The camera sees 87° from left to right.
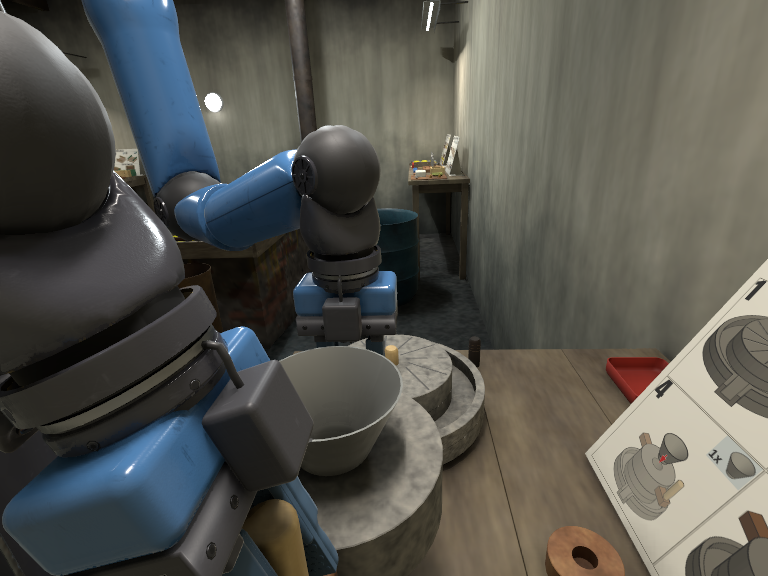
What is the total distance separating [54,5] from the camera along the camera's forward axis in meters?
4.234

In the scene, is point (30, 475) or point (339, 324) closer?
point (339, 324)

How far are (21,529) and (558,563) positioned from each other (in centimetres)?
40.5

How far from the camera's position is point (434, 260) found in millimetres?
3911

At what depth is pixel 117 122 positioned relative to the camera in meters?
4.629

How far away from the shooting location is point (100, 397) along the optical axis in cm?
11.8

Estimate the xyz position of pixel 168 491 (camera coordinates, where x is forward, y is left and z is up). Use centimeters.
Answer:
(11.9, 6.3, -5.9)

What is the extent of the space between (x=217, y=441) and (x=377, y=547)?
0.530ft

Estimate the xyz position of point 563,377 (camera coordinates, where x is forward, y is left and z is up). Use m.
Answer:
(0.668, -0.294, -0.147)

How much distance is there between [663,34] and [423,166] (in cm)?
321.2

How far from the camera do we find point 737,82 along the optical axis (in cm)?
55.4

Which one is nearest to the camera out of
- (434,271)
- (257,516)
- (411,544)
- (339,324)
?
(257,516)

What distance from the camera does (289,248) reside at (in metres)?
2.690

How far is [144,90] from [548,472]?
0.681 metres

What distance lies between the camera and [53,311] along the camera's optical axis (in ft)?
0.364

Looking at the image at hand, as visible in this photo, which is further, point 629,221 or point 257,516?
point 629,221

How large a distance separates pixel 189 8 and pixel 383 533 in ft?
17.476

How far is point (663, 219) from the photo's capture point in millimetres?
724

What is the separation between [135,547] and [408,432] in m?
0.234

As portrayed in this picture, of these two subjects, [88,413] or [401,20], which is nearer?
[88,413]

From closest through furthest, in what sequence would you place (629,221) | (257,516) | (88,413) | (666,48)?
(88,413) → (257,516) → (666,48) → (629,221)

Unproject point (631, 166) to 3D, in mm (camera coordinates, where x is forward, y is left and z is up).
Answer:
(826, -502, 246)

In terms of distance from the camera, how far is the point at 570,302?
1.165 metres
